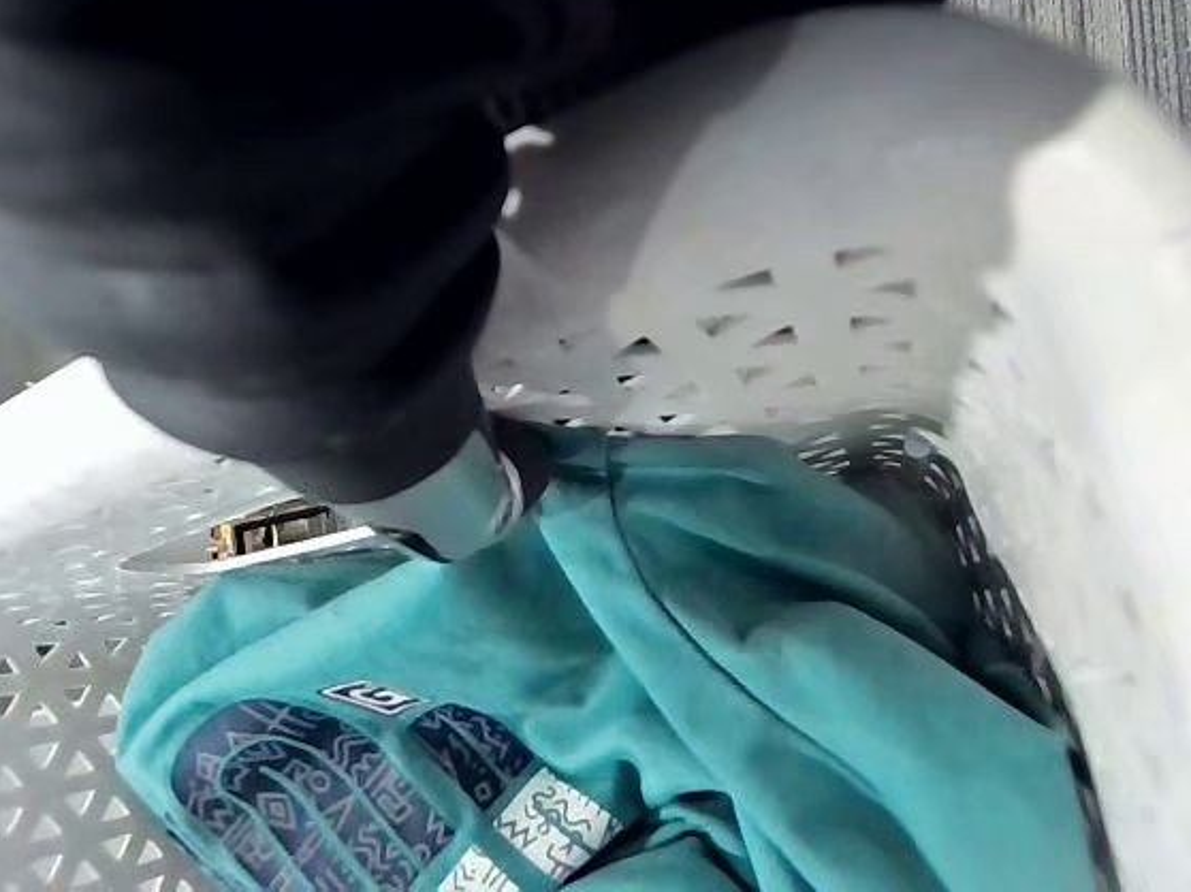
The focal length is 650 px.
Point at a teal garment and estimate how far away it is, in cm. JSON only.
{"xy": [699, 683], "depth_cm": 13.2}
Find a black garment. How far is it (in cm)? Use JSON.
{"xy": [244, 80], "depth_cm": 3.6}
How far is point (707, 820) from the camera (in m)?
0.149
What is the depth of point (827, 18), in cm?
5.8
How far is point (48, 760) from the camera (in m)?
0.204
